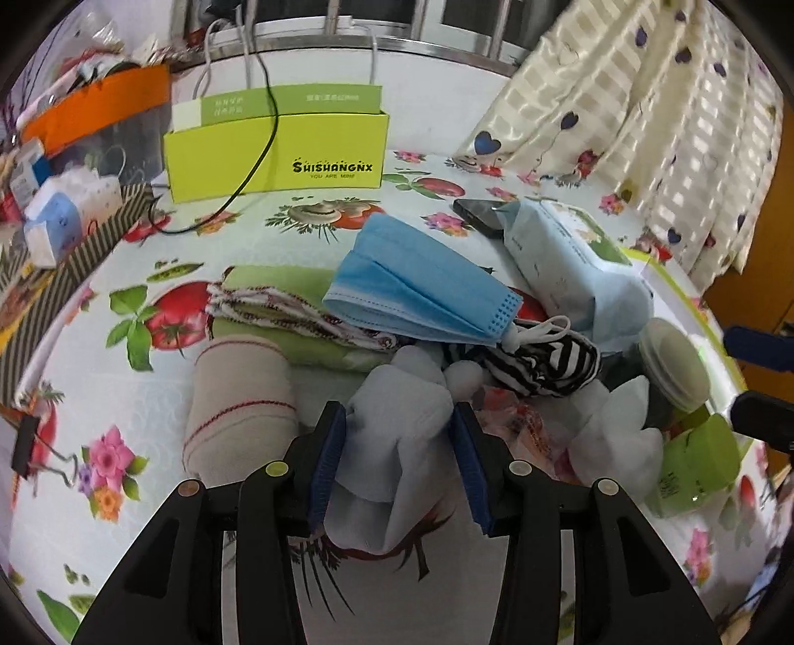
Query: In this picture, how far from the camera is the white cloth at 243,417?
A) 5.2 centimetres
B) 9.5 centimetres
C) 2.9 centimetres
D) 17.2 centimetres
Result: B)
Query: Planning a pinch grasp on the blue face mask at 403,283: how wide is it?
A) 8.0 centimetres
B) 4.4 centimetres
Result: B)
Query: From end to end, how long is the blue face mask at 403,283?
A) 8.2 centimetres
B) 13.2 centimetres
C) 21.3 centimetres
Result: A)
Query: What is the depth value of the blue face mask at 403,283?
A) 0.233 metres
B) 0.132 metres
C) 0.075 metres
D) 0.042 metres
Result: B)
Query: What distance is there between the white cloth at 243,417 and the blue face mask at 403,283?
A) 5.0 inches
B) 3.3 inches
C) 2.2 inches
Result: B)
